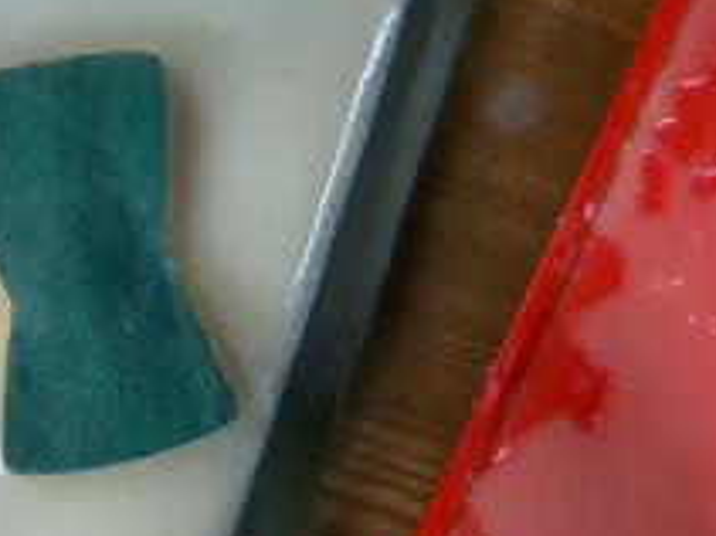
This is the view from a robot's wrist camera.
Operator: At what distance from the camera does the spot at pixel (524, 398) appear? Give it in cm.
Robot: approx. 29.2 cm
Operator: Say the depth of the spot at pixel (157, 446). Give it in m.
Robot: approx. 0.269 m
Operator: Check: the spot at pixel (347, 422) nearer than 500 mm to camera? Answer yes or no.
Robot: yes
